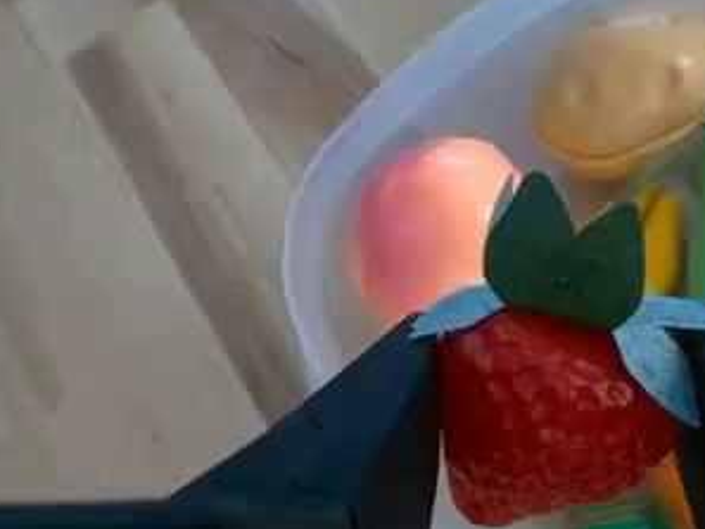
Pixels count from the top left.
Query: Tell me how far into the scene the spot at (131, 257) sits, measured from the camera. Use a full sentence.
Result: The distance from the camera to the spot at (131, 257) comes out to 9.8 inches.
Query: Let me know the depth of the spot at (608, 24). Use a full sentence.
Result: The spot at (608, 24) appears at a camera distance of 7.8 inches.
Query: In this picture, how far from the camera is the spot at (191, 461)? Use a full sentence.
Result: From where the picture was taken, the spot at (191, 461) is about 9.0 inches away.
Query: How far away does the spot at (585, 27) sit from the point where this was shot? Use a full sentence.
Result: From where the picture was taken, the spot at (585, 27) is about 8.0 inches away.
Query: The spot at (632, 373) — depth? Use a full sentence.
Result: From the lens, the spot at (632, 373) is about 3.4 inches away.
